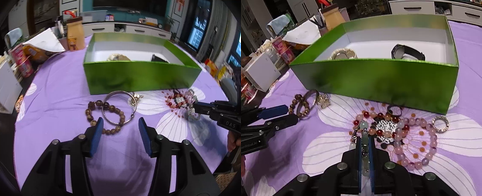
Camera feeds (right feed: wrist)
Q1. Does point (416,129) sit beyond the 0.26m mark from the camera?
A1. no

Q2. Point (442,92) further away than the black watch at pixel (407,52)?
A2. no

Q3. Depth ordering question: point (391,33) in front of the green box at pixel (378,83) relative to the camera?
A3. no

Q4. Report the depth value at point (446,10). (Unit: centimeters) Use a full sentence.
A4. The range from the camera to point (446,10) is 116.1cm.

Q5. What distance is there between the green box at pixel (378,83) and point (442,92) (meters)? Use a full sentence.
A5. In the real scene, the green box at pixel (378,83) and point (442,92) are separated by 0.076m, point to point.

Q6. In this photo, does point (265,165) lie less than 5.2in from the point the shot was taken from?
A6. no

